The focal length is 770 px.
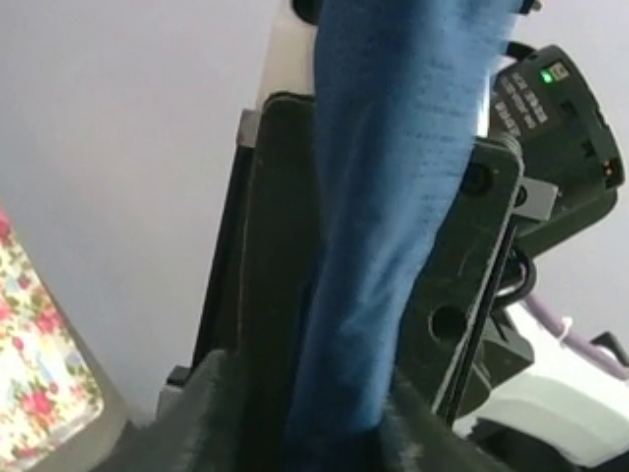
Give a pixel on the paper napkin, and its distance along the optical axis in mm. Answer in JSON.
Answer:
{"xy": [407, 97], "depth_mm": 97}

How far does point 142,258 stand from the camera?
2.724 ft

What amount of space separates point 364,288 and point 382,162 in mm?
17

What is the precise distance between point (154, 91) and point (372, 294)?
0.714 meters

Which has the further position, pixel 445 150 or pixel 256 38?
pixel 256 38

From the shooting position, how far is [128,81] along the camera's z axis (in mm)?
779

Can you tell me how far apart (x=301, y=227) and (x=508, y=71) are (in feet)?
0.432

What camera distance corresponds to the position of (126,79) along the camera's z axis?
30.67 inches

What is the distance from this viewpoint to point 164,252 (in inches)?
32.61

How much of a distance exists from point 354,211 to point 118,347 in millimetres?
802

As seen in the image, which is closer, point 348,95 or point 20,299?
point 348,95

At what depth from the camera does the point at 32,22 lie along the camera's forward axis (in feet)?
2.521

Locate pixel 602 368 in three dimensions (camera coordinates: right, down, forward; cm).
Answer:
(16.6, 7.6, 43.9)

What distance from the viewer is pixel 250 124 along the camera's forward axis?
17.7 centimetres

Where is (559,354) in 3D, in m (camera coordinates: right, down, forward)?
(0.125, 0.061, 0.389)

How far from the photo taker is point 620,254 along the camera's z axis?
0.802m

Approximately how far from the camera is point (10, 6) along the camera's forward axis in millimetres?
765

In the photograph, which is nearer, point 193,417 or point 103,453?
point 193,417
